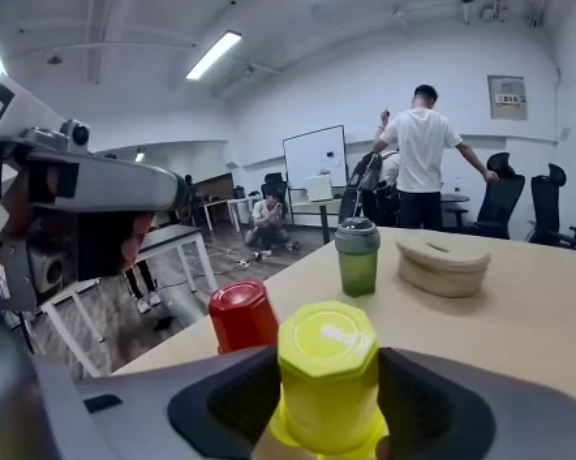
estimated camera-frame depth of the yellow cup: 7 centimeters
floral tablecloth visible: N
